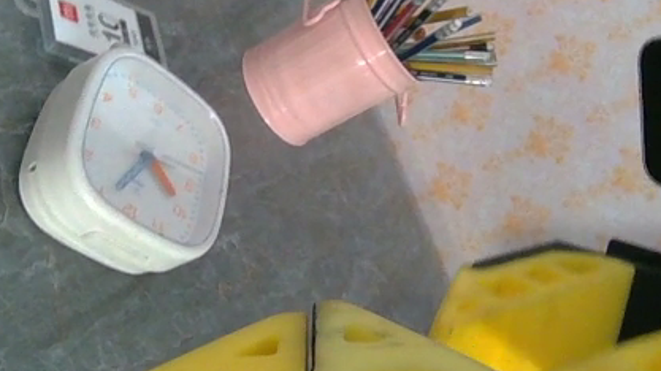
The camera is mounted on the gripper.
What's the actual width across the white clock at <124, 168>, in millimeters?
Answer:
Close to 94 mm.
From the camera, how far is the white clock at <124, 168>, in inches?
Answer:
Depth: 10.9 in.
